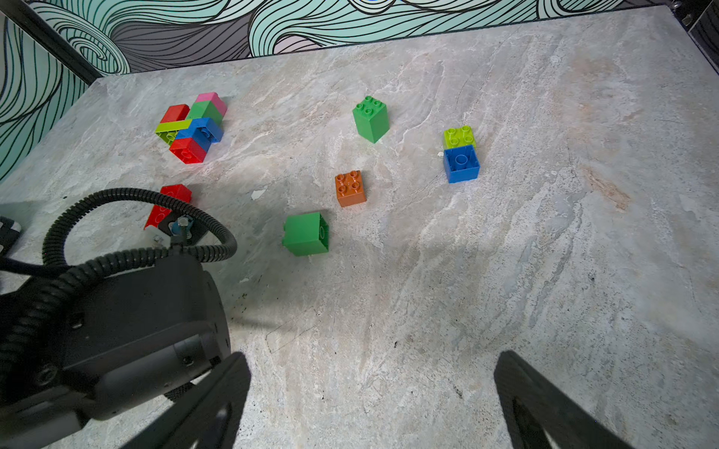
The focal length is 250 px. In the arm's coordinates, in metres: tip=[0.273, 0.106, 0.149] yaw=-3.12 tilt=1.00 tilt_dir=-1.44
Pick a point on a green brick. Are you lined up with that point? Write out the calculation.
Green brick: pixel (306, 233)
Spot straight below the gripper: (394, 374)
Gap right in the image ≈ -0.085 m
Gap up in the image ≈ 0.120 m
Image right, in the arm's axes = (cos(yaw), sin(yaw)) = (cos(-3.12), sin(-3.12)) = (-1.000, -0.022)
Image up, in the arm's axes = (-sin(yaw), cos(yaw)) = (0.022, -1.000)
Move = gap right · image right + gap up · image up = -0.085 · (-1.000, -0.022) + 0.120 · (0.022, -1.000) = (0.088, -0.118) m
Goal = tip + move = (0.273, 0.106) + (0.088, -0.118) = (0.361, -0.012) m
Distance to move = √(0.088² + (-0.118)²) = 0.147 m
Lined up (within 0.02 m)? 0.147 ≥ 0.02, so no
